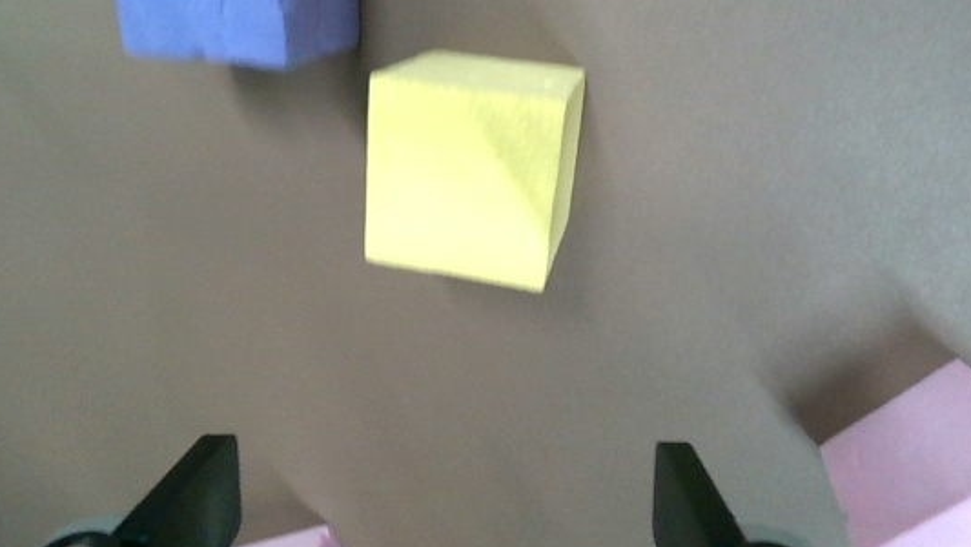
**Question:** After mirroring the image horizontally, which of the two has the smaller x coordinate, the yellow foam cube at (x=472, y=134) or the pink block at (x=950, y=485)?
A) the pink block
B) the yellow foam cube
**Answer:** A) the pink block

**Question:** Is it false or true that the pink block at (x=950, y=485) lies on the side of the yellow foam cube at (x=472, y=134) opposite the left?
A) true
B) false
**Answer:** A) true

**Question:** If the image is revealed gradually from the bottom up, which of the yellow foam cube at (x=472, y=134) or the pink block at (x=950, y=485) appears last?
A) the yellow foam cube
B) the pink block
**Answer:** A) the yellow foam cube

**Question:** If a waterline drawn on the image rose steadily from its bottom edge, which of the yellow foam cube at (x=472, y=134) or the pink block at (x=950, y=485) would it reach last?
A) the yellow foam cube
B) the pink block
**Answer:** A) the yellow foam cube

